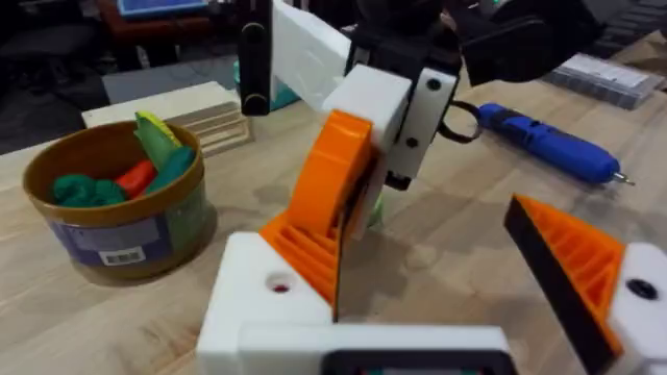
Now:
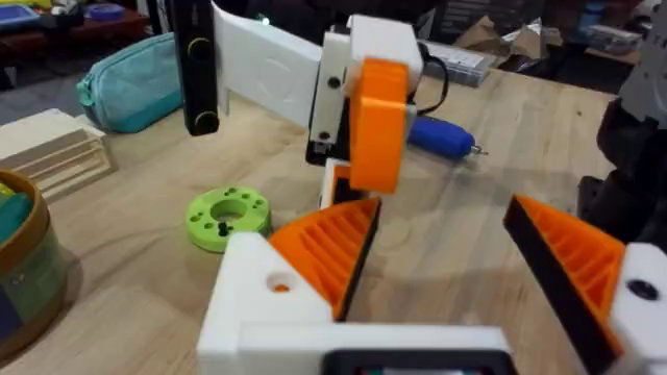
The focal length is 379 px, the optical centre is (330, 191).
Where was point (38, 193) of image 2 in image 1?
[199, 147]
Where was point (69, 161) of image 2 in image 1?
[219, 127]
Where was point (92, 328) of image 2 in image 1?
[218, 268]
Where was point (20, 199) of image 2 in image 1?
[186, 150]
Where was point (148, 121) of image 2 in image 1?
[284, 102]
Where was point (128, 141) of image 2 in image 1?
[266, 117]
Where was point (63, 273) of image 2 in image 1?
[204, 218]
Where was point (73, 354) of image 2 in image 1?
[202, 285]
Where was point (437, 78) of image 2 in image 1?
[583, 94]
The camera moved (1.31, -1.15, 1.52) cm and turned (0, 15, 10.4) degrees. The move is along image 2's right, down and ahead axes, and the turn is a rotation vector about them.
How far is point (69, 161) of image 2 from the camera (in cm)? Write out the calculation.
Match in image 1: (219, 127)
Lens distortion: small
With the camera's turn undone = (219, 127) rotated by (0, -15, -10.4) degrees = (88, 152)
Disparity in x = 88 − 69 = 19 px
Pixels from centre = 88 − 330 = -242 px
Depth = (focal length × move right − pixels from centre × move ahead) / disparity = (379 × 1.31 − (-242) × 1.52) / 19 = (496.49 − (-367.84)) / 19 = 864.33 / 19 = 45.5 cm
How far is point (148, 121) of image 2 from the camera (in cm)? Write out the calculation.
Match in image 1: (284, 102)
Lens distortion: small
With the camera's turn undone = (284, 102) rotated by (0, -15, -10.4) degrees = (161, 115)
Disparity in x = 161 − 148 = 13 px
Pixels from centre = 161 − 330 = -169 px
Depth = (focal length × move right − pixels from centre × move ahead) / disparity = (379 × 1.31 − (-169) × 1.52) / 13 = (496.49 − (-256.88)) / 13 = 753.37 / 13 = 58.0 cm
